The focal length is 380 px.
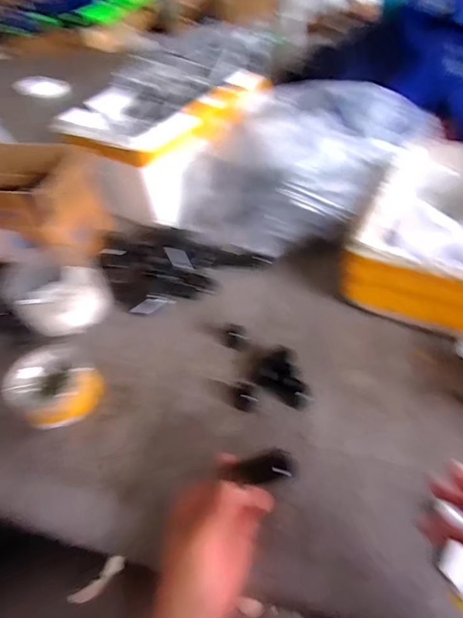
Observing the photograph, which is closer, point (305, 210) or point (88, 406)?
point (88, 406)

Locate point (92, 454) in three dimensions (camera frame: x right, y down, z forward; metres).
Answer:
(-0.154, 0.161, 0.422)

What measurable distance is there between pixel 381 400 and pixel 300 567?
0.605 feet

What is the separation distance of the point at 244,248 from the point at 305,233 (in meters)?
0.092

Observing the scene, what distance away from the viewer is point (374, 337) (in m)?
0.484

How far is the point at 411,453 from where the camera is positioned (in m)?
0.383

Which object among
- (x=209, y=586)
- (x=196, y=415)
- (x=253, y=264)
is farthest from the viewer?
(x=253, y=264)

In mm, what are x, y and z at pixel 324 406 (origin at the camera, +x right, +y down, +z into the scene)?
(105, 109, 430)

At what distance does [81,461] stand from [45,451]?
0.045 m

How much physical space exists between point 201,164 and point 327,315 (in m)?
0.292

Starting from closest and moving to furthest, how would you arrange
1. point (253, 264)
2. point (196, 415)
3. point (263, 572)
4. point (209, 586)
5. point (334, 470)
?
point (209, 586) → point (263, 572) → point (334, 470) → point (196, 415) → point (253, 264)

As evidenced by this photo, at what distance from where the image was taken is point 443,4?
23.98 inches

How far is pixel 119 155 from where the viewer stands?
1.824 feet

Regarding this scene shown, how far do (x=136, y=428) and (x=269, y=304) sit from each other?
238mm

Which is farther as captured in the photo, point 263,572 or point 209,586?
point 263,572

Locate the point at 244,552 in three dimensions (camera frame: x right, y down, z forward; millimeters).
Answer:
(11, 208, 331)

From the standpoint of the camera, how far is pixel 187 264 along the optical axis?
1.896 ft

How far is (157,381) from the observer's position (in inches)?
18.64

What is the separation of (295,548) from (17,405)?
33.4 cm

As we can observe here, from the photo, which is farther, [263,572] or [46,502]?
[46,502]

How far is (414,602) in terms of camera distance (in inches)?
12.61

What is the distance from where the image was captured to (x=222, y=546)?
12.26 inches

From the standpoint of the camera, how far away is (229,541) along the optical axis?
0.317 meters
